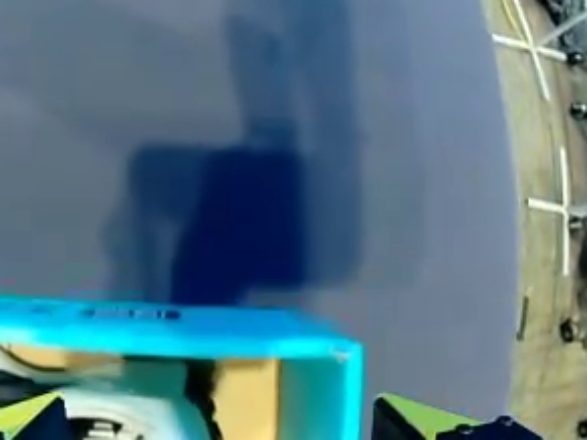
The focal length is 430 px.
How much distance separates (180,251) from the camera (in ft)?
1.007

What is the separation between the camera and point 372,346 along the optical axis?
1.095 feet

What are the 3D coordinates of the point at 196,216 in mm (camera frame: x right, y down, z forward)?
(-72, -2, 313)

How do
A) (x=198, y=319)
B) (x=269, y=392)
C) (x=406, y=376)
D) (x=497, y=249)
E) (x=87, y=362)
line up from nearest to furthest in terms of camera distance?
(x=198, y=319) → (x=87, y=362) → (x=269, y=392) → (x=406, y=376) → (x=497, y=249)

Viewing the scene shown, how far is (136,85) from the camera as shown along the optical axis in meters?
0.313

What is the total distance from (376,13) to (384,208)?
19.1 cm

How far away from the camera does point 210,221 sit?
315mm

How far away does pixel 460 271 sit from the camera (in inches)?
14.23

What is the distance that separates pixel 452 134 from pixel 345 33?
134 mm

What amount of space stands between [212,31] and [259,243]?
18.3 cm

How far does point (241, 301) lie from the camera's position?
31.3 cm

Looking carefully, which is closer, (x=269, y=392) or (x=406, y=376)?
(x=269, y=392)

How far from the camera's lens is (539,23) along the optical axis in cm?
149.7

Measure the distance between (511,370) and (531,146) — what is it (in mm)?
1266

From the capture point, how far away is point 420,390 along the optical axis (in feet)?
1.116

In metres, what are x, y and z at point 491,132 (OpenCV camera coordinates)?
(0.200, -0.087, 0.389)

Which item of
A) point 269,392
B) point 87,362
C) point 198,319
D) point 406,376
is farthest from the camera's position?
point 406,376

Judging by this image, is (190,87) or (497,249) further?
(497,249)

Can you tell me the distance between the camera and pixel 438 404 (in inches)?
13.52

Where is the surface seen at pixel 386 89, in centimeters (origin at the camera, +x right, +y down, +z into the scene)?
(8.5, -11.5, 36.5)

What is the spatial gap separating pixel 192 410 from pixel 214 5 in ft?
1.056

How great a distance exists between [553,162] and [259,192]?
1.496 metres

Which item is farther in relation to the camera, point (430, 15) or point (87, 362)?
point (430, 15)
